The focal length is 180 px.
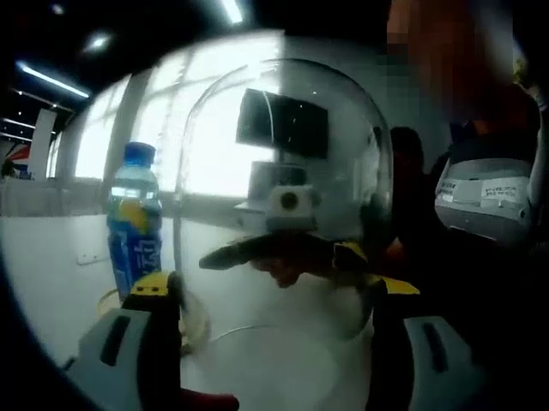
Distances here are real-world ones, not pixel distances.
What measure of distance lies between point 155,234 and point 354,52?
2.09m

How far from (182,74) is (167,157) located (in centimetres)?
106.4

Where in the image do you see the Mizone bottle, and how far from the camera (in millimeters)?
(133,223), 133 millimeters

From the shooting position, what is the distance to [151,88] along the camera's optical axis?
1600 mm

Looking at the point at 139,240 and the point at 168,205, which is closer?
the point at 139,240

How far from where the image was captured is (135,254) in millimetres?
132

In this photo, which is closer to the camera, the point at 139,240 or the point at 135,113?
the point at 139,240

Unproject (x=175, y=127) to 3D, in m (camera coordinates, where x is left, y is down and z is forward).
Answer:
(1.030, -0.711, 1.517)

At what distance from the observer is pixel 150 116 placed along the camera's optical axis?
1573mm

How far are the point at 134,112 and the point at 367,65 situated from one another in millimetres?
2785

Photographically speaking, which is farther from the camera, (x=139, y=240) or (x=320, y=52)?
(x=320, y=52)

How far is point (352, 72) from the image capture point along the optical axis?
1.26m

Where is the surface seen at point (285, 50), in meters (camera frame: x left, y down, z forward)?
(-0.077, -1.494, 1.394)

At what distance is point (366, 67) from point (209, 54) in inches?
67.76

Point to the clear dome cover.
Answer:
(283, 188)

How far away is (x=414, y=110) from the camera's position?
3.689ft

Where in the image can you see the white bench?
(51, 282)

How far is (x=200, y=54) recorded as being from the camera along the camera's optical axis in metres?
1.52

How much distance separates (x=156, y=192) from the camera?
162 millimetres

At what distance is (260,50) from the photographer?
56.36 inches
